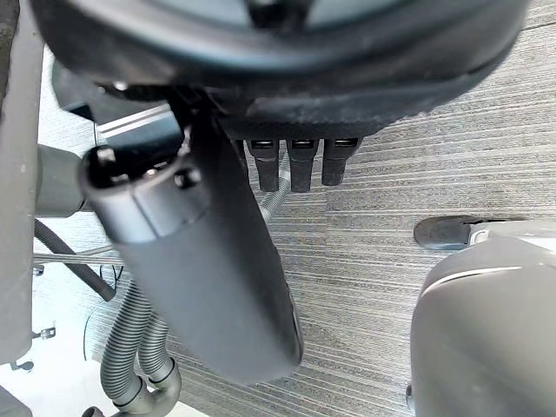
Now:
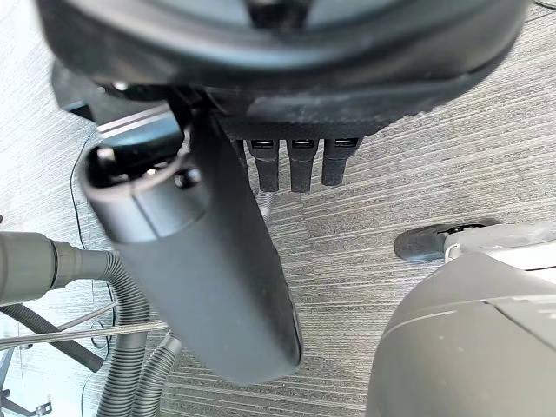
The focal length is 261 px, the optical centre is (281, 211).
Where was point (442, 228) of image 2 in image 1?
[469, 220]
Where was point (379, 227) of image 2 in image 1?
[402, 209]
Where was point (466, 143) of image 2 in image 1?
[512, 135]
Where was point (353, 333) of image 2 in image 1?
[355, 308]
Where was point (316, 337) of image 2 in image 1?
[317, 306]
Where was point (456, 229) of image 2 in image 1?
[483, 221]
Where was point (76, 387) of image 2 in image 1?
[82, 316]
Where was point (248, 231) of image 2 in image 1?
on the gripper
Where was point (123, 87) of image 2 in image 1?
on the gripper
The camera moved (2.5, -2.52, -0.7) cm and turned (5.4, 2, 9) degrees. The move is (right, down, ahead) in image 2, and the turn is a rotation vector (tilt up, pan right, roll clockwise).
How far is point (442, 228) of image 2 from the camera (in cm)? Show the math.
Match in image 1: (469, 220)
Lens distortion: small
Corrected for the turn = (469, 220) rotated by (-5.4, -2, -9) degrees = (457, 216)
Parallax in x = 457 - 442 = 15 px
Pixels from centre = 457 - 281 = 176 px
Depth = (focal length × move right - pixels from centre × move ahead) / parallax = (261 × 2.5 - 176 × (-0.7)) / 15 = (652.5 - (-123.2)) / 15 = 775.7 / 15 = 51.7 cm
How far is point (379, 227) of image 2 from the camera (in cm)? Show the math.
Match in image 1: (402, 209)
Lens distortion: small
Corrected for the turn = (402, 209) rotated by (-5.4, -2, -9) degrees = (391, 215)
Parallax in x = 391 - 379 = 12 px
Pixels from centre = 391 - 281 = 110 px
Depth = (focal length × move right - pixels from centre × move ahead) / parallax = (261 × 2.5 - 110 × (-0.7)) / 12 = (652.5 - (-77)) / 12 = 729.5 / 12 = 60.8 cm
